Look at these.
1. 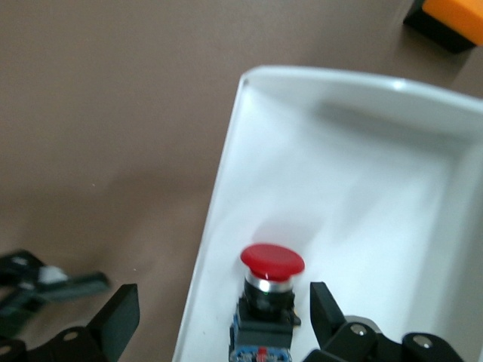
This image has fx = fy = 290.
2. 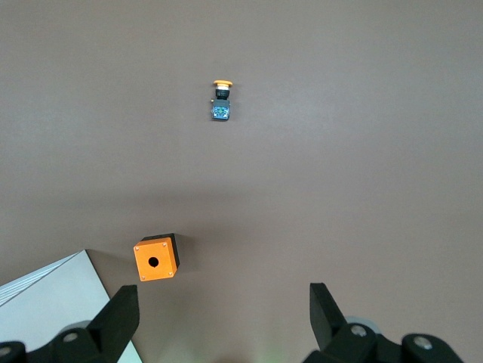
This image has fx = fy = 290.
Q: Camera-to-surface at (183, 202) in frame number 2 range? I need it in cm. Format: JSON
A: {"estimate_cm": 65}
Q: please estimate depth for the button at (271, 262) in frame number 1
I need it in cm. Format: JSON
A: {"estimate_cm": 17}
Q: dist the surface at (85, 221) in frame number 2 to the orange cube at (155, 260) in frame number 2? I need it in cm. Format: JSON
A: {"estimate_cm": 19}
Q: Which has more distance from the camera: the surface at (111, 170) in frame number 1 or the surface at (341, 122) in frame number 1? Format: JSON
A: {"estimate": "surface at (111, 170) in frame number 1"}
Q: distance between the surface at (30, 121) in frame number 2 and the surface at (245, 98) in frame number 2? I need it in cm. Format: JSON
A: {"estimate_cm": 47}
